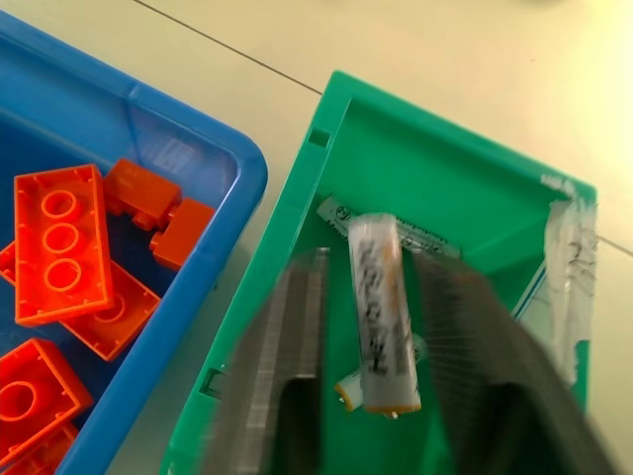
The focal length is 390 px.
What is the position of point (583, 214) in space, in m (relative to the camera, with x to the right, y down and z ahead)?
(0.104, -0.009, 0.148)

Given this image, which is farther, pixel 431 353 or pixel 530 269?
pixel 530 269

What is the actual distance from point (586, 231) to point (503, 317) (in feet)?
0.351

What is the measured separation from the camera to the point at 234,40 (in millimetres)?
256

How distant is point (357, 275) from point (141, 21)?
234mm

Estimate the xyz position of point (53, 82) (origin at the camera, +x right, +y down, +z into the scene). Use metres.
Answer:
(-0.106, -0.064, 0.159)

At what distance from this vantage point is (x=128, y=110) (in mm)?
155

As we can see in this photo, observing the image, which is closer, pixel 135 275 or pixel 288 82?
pixel 135 275

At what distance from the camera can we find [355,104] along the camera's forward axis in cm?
14.7

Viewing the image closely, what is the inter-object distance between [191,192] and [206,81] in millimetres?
86

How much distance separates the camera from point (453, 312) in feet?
0.235

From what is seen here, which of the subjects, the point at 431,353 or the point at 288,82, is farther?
the point at 288,82

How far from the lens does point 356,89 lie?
0.484 ft

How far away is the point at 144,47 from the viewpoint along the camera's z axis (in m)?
0.237

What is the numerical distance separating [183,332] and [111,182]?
0.091 meters

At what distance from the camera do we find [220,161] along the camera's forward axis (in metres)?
0.159

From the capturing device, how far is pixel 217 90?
237 millimetres
